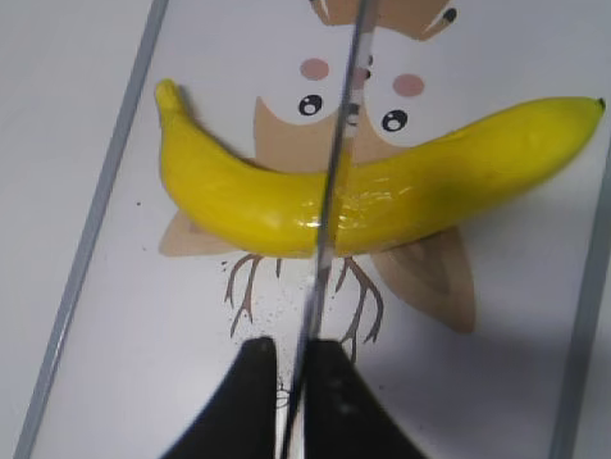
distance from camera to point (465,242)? 25.9 cm.
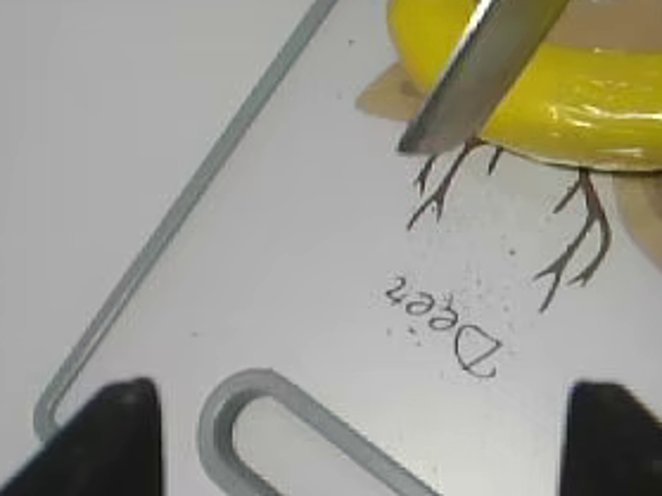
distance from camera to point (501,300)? 36.6 cm.
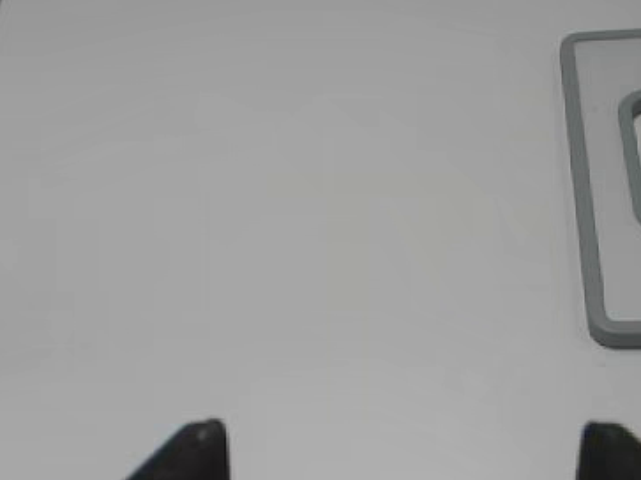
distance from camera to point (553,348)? 39.0 cm.
